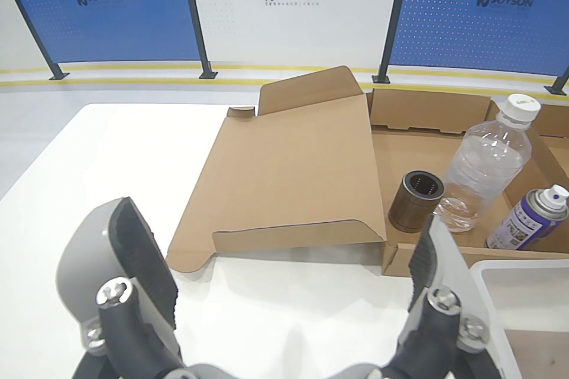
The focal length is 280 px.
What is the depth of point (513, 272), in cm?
24.7
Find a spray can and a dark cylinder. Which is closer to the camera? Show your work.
Spray can: pixel (530, 221), depth ≈ 29.1 cm
Dark cylinder: pixel (416, 201), depth ≈ 33.5 cm
Compare the depths: 29.1 < 33.5
Closer to the camera: spray can
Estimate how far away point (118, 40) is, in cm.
236.7
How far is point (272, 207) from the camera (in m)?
0.375
